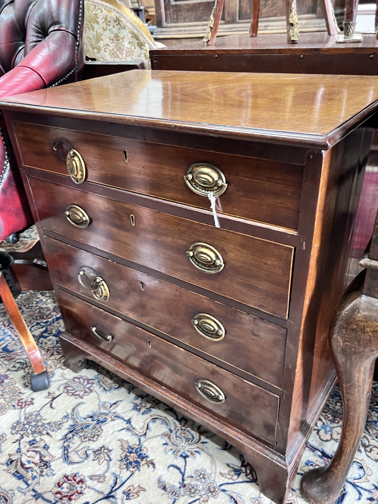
To pick up the brass oval drawer handle at (205, 179), how wide is it across? 75 mm
Compare the depth of the string tag loop at (213, 208) and the bottom drawer at (176, 368); which is closer to the camera? the string tag loop
Please tell me how long the string tag loop at (213, 208) is. 66 mm
distance camera the top drawer at (168, 172) 1018 mm
